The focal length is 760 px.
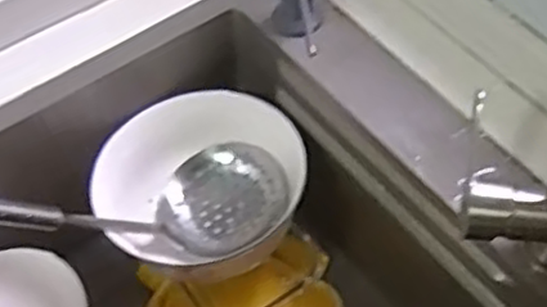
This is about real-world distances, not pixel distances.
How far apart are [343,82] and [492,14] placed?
0.439ft

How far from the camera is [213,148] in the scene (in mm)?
706

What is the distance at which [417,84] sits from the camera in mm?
629

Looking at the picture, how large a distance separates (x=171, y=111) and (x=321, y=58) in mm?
141

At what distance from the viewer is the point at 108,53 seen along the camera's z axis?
25.19 inches

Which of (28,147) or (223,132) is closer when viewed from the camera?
(28,147)

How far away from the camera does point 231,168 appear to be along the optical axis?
2.315ft

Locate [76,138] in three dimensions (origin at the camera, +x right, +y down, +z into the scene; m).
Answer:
(-0.166, -0.013, 0.650)

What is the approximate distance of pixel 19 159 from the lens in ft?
2.085

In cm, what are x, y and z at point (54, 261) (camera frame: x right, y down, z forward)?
(-18.4, 9.1, 64.8)

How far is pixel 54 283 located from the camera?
652 mm

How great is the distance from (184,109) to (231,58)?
0.203 ft

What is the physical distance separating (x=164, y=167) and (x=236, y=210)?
76 mm

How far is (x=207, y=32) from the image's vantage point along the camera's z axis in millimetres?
659

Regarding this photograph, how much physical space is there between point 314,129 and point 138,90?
0.155 m

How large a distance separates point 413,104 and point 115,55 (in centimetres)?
25.1

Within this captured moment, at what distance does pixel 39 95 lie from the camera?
0.609m

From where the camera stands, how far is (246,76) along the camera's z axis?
703 mm

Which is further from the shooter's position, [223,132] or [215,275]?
[223,132]

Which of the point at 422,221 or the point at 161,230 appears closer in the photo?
the point at 422,221

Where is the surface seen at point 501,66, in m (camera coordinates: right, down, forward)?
(0.179, -0.069, 0.598)
